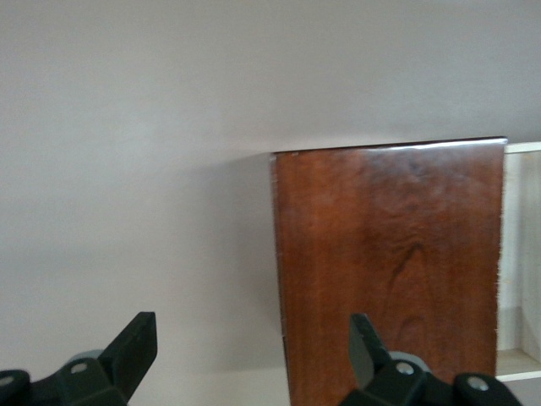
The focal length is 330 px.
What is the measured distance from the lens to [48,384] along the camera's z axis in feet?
0.339

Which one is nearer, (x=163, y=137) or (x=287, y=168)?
(x=287, y=168)

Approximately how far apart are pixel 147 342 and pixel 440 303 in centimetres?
35.8

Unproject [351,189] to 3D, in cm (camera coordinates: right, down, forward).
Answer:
(8.6, -1.9, 36.2)

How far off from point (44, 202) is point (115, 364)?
22.39 inches

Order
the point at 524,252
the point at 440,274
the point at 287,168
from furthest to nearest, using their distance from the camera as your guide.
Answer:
the point at 524,252 → the point at 440,274 → the point at 287,168

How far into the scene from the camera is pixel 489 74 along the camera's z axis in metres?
0.551

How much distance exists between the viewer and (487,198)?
368 mm

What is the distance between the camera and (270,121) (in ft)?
1.813

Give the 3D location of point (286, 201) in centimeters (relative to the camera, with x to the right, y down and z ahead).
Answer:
(1.5, -0.5, 36.3)

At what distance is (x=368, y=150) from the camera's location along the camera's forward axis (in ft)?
1.171

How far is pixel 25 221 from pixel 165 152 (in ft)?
0.906

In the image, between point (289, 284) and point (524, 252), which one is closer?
point (289, 284)

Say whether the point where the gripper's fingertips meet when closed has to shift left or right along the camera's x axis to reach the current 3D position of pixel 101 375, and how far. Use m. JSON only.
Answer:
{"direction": "left", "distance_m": 0.043}

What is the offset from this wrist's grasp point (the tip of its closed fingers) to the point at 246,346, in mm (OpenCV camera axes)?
(-40, 203, 455)

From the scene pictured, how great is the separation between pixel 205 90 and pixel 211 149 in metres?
0.097

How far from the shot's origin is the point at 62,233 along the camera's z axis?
57.4 centimetres

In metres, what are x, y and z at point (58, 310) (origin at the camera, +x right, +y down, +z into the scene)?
(-0.394, 0.191, 0.597)

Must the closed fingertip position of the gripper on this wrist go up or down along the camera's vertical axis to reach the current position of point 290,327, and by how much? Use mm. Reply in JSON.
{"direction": "down", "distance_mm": 81}

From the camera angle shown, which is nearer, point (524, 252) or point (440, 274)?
point (440, 274)

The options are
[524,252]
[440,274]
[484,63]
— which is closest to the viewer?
[440,274]

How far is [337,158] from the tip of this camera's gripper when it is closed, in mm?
238

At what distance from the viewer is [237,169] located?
56.4cm

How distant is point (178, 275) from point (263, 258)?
0.156 meters

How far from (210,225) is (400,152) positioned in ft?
1.138

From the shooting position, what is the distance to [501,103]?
559 mm

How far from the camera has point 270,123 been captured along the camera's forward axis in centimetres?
55.3
